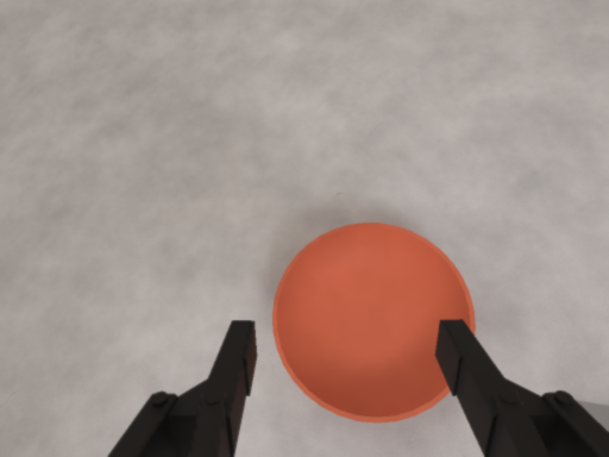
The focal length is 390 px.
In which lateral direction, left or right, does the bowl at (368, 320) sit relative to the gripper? right
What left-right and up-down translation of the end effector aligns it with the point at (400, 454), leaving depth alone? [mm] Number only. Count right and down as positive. [+42, +124]
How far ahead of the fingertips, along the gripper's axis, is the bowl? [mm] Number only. 107
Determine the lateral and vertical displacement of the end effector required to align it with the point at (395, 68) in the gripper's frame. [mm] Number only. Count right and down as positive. [+68, -94]
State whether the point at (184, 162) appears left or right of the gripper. left
